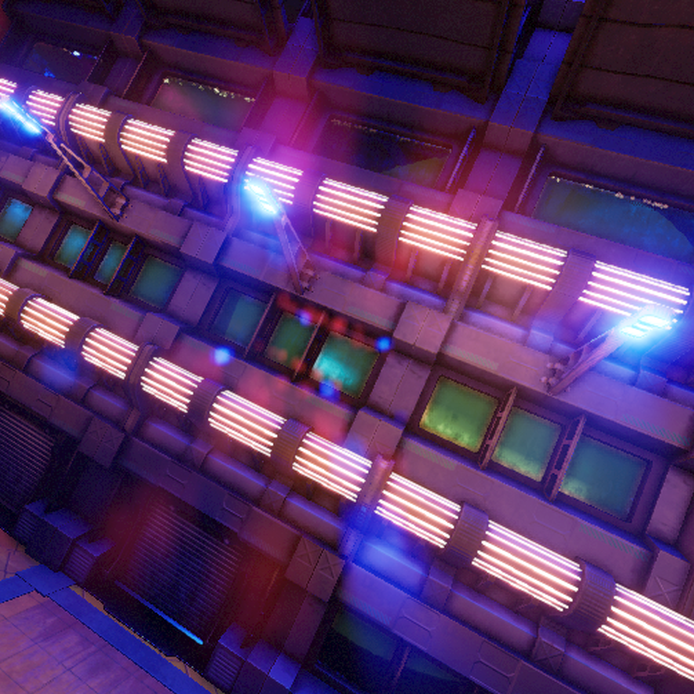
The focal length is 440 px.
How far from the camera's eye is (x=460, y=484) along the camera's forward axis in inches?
305

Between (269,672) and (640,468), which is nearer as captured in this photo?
(269,672)

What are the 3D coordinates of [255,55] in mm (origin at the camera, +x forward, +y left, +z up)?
(10388, 2195, 6916)

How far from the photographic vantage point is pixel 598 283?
761 centimetres

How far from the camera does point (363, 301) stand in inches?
342

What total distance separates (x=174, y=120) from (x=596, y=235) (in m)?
9.67

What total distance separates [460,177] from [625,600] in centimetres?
793

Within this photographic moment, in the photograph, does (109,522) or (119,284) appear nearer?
(109,522)

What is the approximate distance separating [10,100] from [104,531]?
8263 mm

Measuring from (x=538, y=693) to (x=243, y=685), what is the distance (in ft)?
15.5

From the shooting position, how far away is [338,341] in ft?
30.6

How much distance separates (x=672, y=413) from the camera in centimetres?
753

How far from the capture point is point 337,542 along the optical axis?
26.5 feet

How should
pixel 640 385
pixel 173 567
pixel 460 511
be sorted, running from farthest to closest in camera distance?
pixel 173 567 → pixel 640 385 → pixel 460 511

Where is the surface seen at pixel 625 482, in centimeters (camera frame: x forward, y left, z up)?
(805, -480, -235)

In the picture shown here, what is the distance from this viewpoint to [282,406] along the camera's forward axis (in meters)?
8.48

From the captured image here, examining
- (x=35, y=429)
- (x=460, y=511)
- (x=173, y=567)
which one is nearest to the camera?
(x=460, y=511)

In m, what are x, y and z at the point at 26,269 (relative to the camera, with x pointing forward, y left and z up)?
(10.10, 7.74, 1.86)

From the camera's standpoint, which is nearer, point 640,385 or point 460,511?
point 460,511

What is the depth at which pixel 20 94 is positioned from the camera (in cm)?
1049

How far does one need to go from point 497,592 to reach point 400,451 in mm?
2817

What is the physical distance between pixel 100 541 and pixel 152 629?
206 cm

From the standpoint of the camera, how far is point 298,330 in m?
9.52
